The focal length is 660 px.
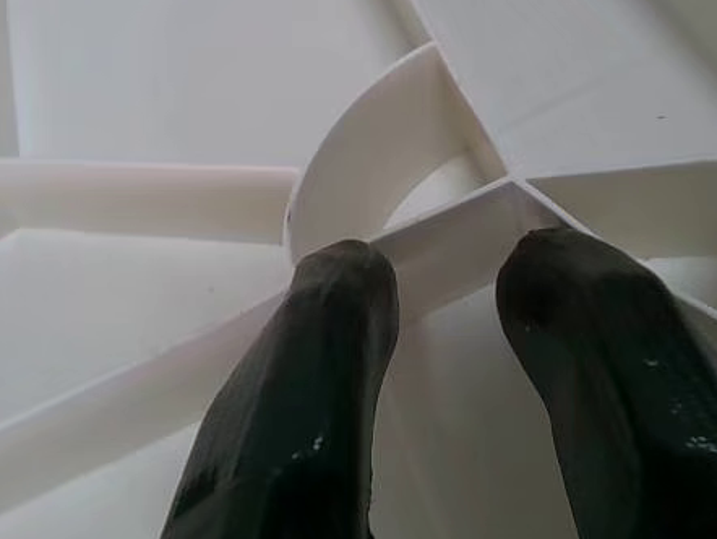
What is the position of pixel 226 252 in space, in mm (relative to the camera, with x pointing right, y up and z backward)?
(-27, 4, -138)

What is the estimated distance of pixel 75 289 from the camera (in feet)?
0.480

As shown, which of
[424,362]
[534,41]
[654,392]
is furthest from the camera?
[534,41]

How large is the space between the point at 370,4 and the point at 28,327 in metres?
0.107

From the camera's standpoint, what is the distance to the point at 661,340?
6.4 centimetres

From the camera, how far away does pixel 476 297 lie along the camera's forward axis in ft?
0.392

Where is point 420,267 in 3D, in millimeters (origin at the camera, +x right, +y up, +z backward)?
(11, 1, -118)

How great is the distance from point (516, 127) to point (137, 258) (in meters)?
0.088

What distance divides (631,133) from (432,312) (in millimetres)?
59

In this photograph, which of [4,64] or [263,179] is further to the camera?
[4,64]

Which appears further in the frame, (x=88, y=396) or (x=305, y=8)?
(x=305, y=8)

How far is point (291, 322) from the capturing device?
75mm

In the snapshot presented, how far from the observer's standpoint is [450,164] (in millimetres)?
140

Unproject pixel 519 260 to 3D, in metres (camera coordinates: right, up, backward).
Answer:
(0.023, 0.001, -0.092)

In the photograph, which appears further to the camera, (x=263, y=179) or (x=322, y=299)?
(x=263, y=179)

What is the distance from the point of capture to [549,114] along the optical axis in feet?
0.467

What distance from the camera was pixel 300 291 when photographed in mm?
81

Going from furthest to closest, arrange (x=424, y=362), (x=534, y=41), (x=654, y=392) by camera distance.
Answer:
1. (x=534, y=41)
2. (x=424, y=362)
3. (x=654, y=392)

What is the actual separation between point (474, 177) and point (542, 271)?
0.187 feet

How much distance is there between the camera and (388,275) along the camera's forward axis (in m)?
0.097

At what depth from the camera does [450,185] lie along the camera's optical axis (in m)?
0.137
